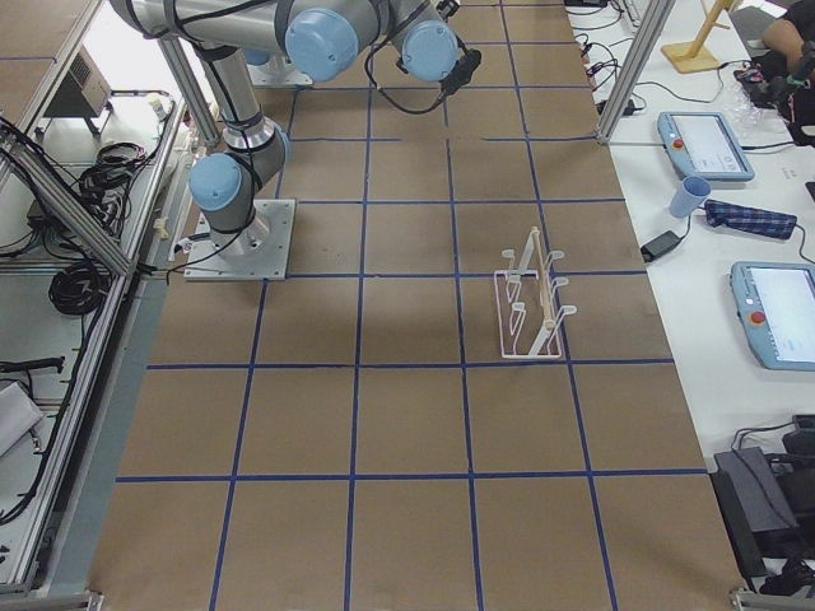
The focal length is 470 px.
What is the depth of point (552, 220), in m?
1.263
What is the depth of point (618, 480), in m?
0.936
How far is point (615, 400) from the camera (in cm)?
101.8
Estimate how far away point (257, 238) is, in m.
1.171
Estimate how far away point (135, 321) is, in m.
2.032
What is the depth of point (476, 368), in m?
1.057
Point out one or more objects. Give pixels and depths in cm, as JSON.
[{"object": "aluminium frame post", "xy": [648, 35], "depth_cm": 112.5}, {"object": "blue cup on desk", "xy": [694, 190], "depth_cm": 130.9}, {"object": "white wire cup rack", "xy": [529, 318], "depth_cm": 111.6}, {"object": "blue plaid folded umbrella", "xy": [718, 213], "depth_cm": 132.9}, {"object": "black power adapter", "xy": [653, 248], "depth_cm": 128.2}, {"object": "wooden stand", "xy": [692, 56], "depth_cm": 170.7}]
